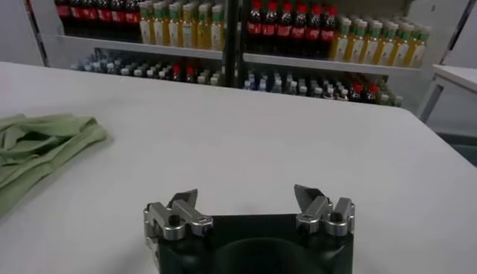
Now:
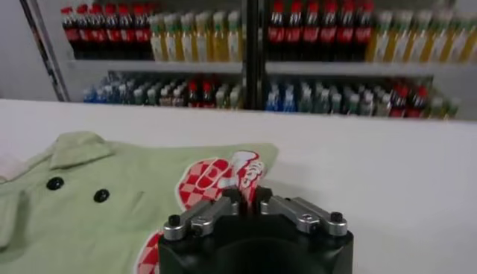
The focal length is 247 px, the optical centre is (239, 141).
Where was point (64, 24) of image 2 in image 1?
[56, 0]
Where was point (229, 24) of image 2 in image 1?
[212, 15]
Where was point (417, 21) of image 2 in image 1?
[372, 27]
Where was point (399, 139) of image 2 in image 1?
[324, 108]
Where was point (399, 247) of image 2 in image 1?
[300, 158]
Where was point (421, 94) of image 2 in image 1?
[372, 91]
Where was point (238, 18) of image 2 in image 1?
[221, 10]
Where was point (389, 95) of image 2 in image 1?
[347, 90]
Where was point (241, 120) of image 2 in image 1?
[215, 90]
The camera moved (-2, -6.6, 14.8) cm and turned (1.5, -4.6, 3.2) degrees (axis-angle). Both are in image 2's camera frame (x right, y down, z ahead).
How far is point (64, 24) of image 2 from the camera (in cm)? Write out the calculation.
In image 1: (56, 0)
Lens distortion: small
With the camera's turn undone = (56, 0) rotated by (-1.5, 4.6, -3.2) degrees = (80, 25)
Parallax in x = 80 - 64 = 16 px
Pixels from centre = 80 - 239 = -159 px
Depth = (focal length * move right - pixels from centre * move ahead) / parallax = (247 * (-2) - (-159) * 14.8) / 16 = (-494 - (-2353.2)) / 16 = 1859.2 / 16 = 116.2 cm
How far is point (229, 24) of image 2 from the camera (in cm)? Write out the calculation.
In image 1: (212, 15)
Lens distortion: small
With the camera's turn undone = (212, 15) rotated by (-1.5, 4.6, -3.2) degrees = (225, 25)
Parallax in x = 225 - 229 = -4 px, too small to triangulate
Depth ≈ 107.2 cm
